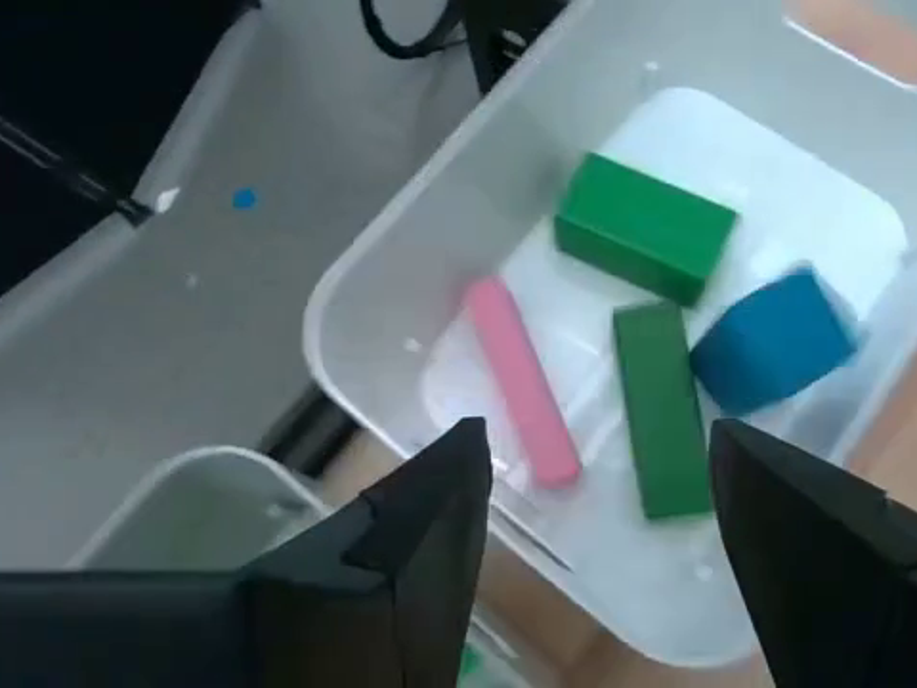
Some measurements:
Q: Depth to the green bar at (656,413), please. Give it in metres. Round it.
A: 0.21 m.
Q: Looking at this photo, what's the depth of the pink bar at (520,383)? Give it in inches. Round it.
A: 8 in.
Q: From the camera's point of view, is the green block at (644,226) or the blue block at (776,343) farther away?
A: The green block.
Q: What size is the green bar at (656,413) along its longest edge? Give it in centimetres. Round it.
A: 7 cm.
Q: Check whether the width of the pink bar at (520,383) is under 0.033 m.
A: Yep.
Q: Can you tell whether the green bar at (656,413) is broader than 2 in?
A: Nope.
